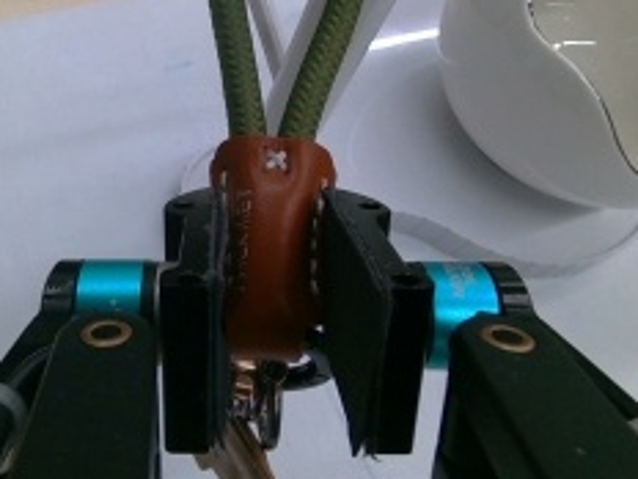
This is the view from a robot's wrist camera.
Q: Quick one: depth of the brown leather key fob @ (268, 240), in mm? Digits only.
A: 103
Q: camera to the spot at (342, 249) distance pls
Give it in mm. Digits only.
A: 95
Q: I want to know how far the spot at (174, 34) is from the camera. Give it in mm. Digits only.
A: 277
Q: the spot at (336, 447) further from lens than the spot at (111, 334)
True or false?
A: true
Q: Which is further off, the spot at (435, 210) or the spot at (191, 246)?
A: spot at (435, 210)
